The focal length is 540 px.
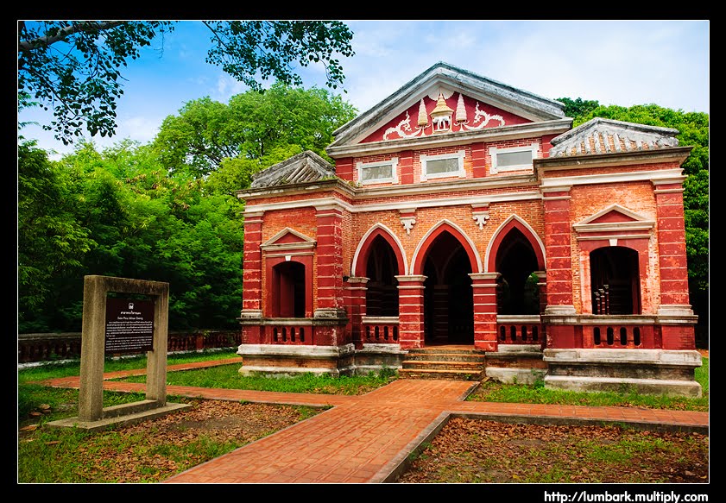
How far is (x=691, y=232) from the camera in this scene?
23864mm

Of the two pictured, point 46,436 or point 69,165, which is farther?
point 69,165

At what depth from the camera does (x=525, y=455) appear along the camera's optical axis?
7.07 m

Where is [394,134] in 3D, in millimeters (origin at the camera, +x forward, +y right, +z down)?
(15861, 939, -3454)

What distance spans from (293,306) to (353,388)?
4219 millimetres

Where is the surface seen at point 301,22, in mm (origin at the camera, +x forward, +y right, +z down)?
(8847, -1005, -3766)

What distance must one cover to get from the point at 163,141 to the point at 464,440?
27310mm

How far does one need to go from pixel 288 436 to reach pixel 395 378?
251 inches

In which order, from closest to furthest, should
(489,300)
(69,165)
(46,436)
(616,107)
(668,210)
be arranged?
(46,436), (668,210), (489,300), (69,165), (616,107)

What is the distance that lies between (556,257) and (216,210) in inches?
656

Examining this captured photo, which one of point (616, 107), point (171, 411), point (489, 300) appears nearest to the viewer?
point (171, 411)

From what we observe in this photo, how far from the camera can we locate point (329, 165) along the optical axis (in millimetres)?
16143

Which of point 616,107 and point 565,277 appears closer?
point 565,277

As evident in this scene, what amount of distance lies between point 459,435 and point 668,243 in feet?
21.8

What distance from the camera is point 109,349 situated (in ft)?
28.7

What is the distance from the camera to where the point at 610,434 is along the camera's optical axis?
819 cm

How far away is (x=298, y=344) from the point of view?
14195 mm

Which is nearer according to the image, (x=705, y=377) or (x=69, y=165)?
(x=705, y=377)

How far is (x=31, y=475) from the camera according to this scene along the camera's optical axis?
6.18 metres

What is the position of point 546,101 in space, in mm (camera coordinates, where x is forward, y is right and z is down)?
(14515, 4926, -4044)

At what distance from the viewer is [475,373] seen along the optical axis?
13.3 m

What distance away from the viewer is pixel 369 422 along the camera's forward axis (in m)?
8.69

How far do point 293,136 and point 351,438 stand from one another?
24430mm
